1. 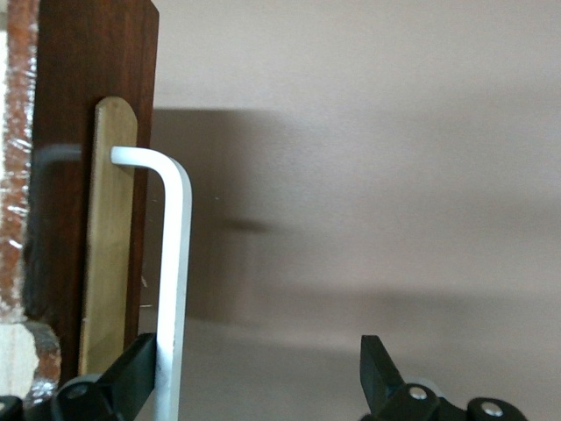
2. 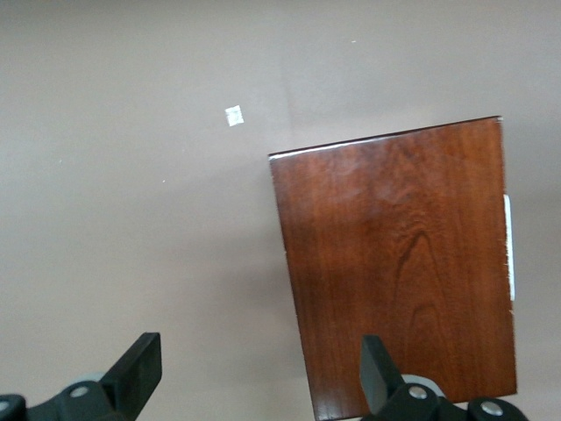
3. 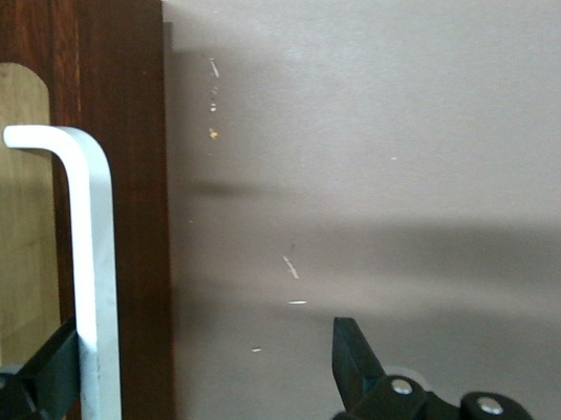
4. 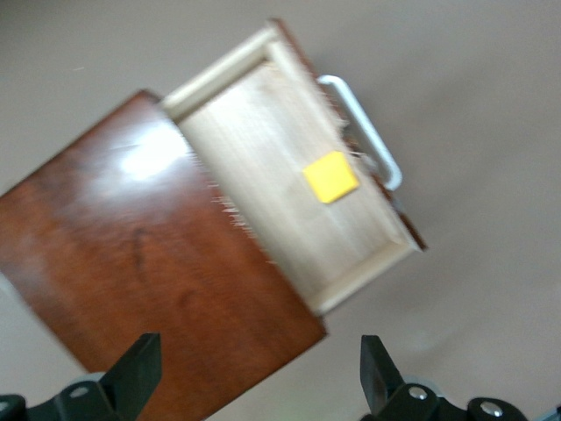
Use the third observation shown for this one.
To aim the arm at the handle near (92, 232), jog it 0.038 metres left and 0.046 metres up.
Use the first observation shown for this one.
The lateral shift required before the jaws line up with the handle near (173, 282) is 0.034 metres left.
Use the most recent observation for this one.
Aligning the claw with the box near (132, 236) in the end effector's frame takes 0.155 metres left and 0.020 metres up.
